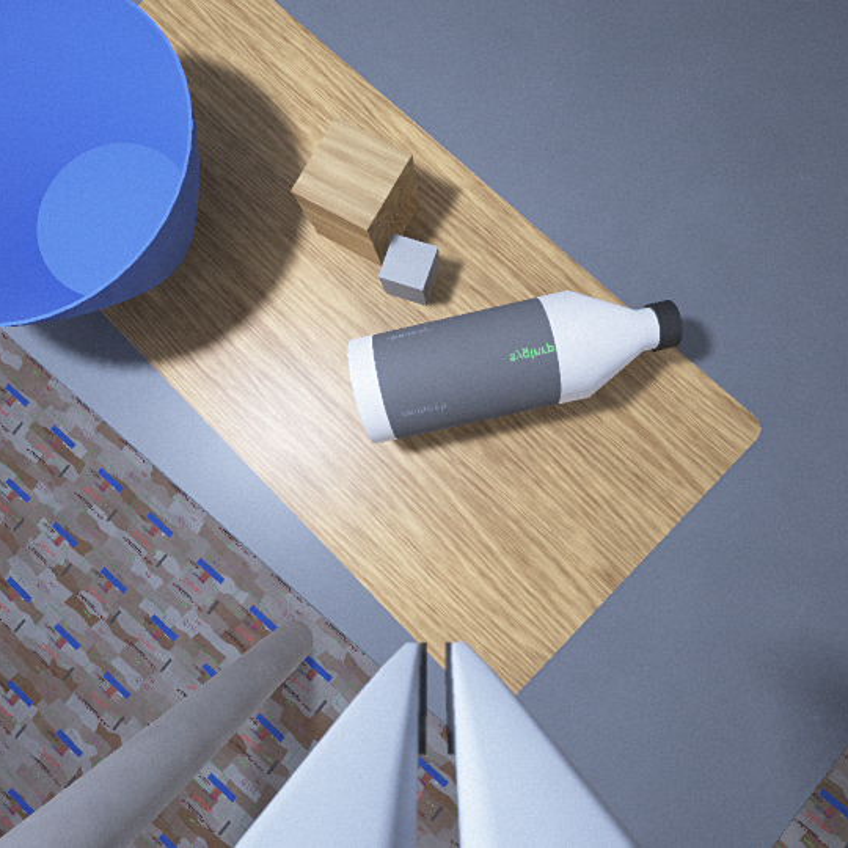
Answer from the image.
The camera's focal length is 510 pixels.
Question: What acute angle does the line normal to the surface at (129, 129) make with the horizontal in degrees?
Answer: 32 degrees

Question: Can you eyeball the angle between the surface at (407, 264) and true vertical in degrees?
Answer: 90 degrees

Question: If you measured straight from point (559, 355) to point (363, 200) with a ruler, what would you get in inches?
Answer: 6 inches

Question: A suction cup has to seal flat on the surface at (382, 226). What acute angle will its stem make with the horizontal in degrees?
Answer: 0 degrees

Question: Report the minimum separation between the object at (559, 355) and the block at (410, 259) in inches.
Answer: 1 inch

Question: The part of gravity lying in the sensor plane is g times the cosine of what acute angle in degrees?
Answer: 82 degrees

